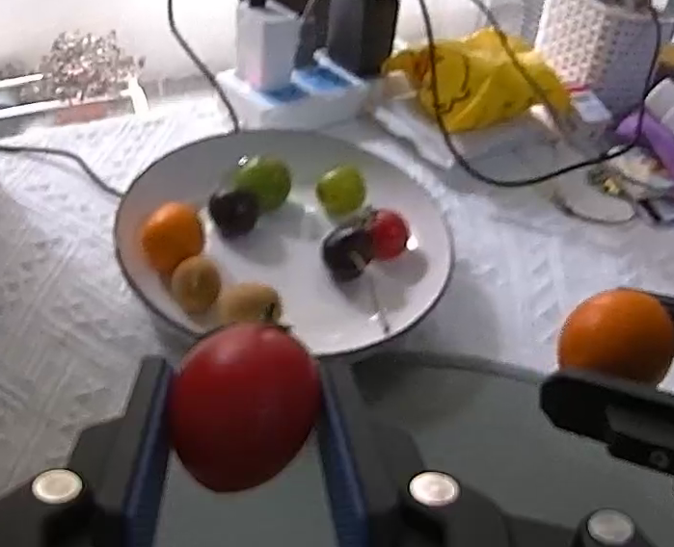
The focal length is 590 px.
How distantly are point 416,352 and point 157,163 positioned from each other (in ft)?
0.588

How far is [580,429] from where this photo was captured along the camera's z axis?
144 mm

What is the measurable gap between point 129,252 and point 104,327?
0.040 meters

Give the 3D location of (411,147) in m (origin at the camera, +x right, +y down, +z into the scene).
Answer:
(0.057, -0.093, 0.434)

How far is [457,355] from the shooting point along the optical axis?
29.6cm

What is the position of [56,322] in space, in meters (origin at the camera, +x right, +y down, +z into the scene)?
(-0.138, 0.026, 0.269)

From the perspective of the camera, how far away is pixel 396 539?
3.10 inches

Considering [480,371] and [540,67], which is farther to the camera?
[540,67]

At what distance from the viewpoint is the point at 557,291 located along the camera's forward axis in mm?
344

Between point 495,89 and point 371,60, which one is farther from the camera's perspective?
point 371,60

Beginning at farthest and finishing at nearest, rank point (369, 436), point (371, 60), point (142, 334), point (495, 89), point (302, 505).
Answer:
point (371, 60) > point (495, 89) > point (142, 334) > point (302, 505) > point (369, 436)

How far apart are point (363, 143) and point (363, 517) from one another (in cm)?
37.5

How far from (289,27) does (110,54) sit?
1.378 meters

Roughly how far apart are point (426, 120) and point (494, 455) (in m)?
0.257

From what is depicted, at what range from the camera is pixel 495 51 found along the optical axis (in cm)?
44.7

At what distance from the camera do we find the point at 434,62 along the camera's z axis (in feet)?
1.270

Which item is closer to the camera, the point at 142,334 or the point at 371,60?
the point at 142,334

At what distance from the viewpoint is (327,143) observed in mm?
368

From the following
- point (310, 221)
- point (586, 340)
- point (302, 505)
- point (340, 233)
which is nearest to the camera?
point (586, 340)

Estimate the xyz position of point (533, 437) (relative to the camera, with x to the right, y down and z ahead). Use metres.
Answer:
(0.096, 0.079, 0.265)

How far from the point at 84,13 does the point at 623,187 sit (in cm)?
164.2

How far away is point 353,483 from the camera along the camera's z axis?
0.086 m

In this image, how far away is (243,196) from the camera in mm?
318
